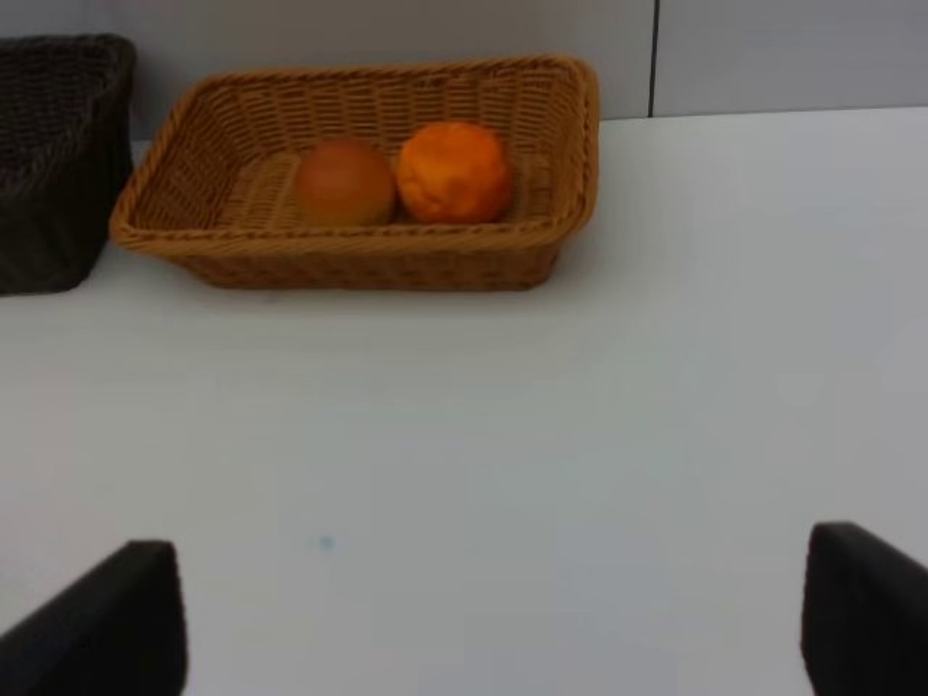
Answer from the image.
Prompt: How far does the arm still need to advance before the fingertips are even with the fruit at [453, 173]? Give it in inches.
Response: It's 17.3 inches.

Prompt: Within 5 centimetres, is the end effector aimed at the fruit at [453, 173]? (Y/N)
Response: Y

